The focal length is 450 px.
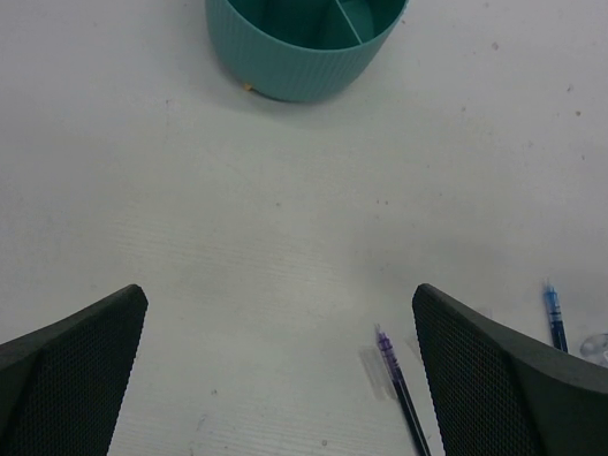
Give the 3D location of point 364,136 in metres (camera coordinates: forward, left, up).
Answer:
(0.402, -0.054, 0.081)

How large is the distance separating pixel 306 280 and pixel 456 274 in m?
0.134

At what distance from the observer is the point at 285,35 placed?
0.352 m

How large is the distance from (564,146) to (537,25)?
0.134 metres

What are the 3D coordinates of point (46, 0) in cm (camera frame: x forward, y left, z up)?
(36.8, 21.2, 18.7)

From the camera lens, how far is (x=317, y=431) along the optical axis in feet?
1.110

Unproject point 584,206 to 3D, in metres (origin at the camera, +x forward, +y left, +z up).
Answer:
(0.435, -0.272, 0.020)

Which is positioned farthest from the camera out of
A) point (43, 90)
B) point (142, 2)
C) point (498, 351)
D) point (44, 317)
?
point (142, 2)

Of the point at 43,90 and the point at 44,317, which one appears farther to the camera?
the point at 43,90

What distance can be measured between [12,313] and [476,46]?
0.469 m

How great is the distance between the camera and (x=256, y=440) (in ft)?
1.076

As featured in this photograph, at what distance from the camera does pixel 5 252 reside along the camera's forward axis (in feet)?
1.051

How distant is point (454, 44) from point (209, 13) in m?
0.246

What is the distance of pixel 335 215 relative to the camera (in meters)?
0.380

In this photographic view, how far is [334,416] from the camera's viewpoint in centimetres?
34.3

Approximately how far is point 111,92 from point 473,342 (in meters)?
0.352

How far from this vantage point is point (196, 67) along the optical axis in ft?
1.255

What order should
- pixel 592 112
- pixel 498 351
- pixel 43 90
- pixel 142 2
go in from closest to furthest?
pixel 498 351
pixel 43 90
pixel 142 2
pixel 592 112

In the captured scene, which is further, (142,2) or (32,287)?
(142,2)

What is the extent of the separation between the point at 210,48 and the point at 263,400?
29.4cm

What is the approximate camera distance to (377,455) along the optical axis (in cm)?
34.3

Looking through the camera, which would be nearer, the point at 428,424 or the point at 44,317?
the point at 44,317

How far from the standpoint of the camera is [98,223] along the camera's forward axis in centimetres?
33.8
